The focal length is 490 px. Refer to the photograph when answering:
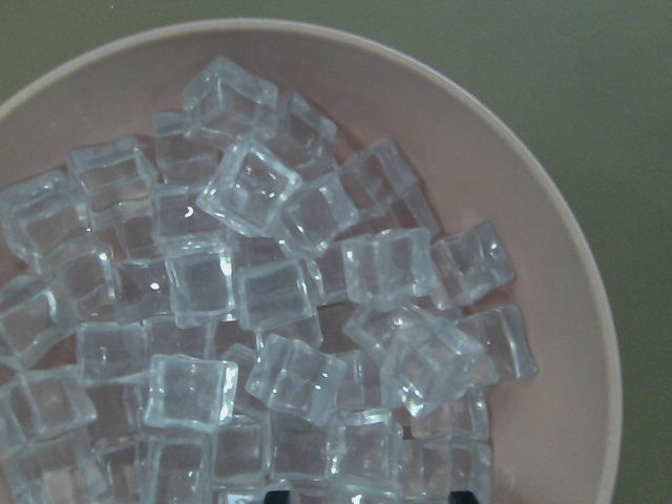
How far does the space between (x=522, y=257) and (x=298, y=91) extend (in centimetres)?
9.1

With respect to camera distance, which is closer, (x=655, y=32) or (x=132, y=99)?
(x=132, y=99)

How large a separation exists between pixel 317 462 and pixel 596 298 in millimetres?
101

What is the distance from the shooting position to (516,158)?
0.138m

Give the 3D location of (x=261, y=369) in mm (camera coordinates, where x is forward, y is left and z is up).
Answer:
(160, 24, -37)

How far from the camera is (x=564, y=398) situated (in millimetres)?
149

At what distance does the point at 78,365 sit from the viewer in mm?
164

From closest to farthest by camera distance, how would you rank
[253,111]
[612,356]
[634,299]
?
[612,356], [253,111], [634,299]

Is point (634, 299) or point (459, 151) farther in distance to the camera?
point (634, 299)

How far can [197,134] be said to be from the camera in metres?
0.158

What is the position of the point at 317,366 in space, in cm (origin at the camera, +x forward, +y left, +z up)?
(16.0, 0.6, -3.7)

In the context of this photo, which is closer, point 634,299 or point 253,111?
point 253,111

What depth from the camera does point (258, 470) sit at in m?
0.162

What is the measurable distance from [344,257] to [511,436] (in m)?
0.084

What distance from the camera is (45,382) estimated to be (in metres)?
0.159

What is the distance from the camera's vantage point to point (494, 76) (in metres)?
0.240

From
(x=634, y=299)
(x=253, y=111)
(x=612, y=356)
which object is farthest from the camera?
(x=634, y=299)

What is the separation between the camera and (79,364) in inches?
6.45

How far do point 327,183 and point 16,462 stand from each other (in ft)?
0.434

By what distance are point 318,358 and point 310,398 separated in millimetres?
13

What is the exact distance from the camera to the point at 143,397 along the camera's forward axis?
0.541 ft

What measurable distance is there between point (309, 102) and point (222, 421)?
110mm

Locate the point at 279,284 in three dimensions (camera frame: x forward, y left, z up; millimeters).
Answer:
(161, 19, -10)
